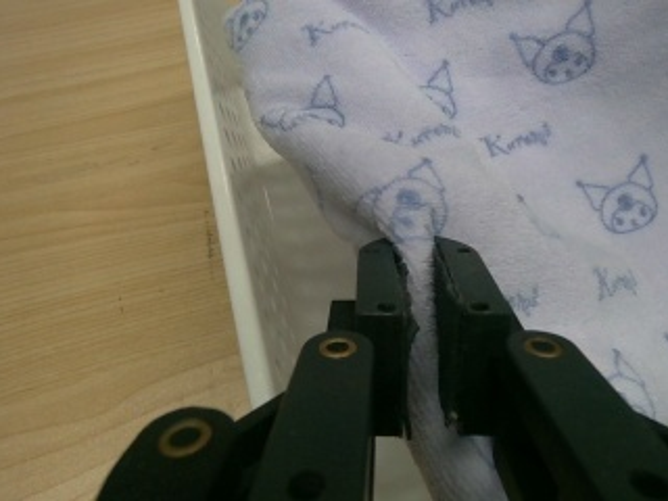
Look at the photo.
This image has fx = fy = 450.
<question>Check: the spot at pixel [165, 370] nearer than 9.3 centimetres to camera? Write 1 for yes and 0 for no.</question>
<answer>0</answer>
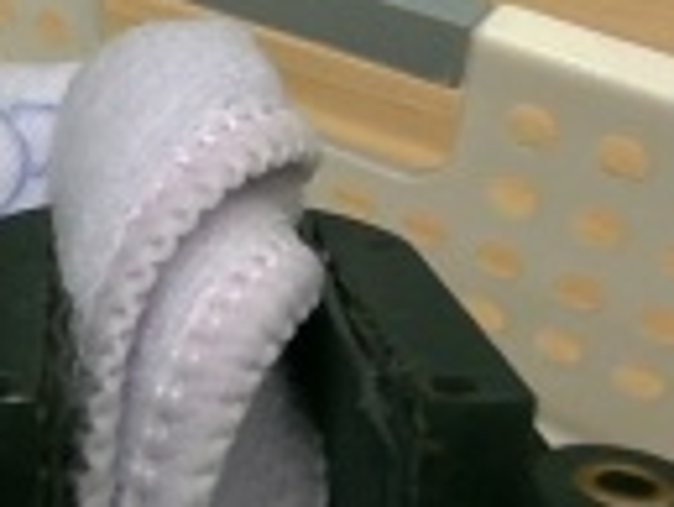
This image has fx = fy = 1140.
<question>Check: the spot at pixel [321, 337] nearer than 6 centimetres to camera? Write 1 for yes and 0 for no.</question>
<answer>0</answer>
